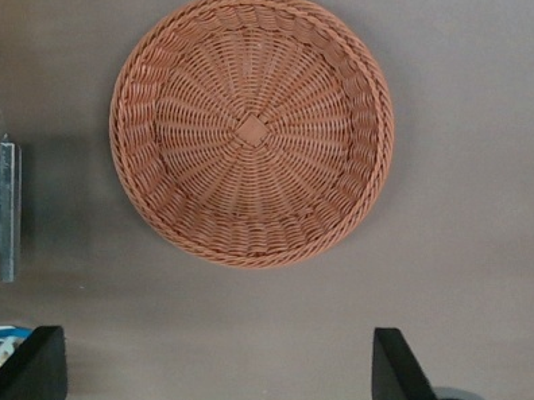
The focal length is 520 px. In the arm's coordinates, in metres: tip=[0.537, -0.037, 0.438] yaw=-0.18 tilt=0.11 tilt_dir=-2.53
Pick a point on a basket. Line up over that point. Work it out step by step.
Basket: at (252, 127)
Spot straight below the gripper: (278, 122)
Gap right in the picture: about -0.029 m
Gap up in the picture: about -0.005 m
Picture right, in the arm's axes = (cos(yaw), sin(yaw)) = (cos(-0.18), sin(-0.18)) = (0.984, -0.179)
Picture up, in the arm's axes = (-sin(yaw), cos(yaw)) = (0.179, 0.984)
Move = gap right * picture right + gap up * picture up = -0.029 * (0.984, -0.179) + (-0.005) * (0.179, 0.984) = (-0.029, 0.000) m
New position = tip + move = (0.537, -0.037) + (-0.029, 0.000) = (0.508, -0.037) m
Distance to move = sqrt((-0.029)^2 + 0.000^2) = 0.029 m
Lined up to begin with (within 0.02 m)? 0.029 >= 0.02, so no
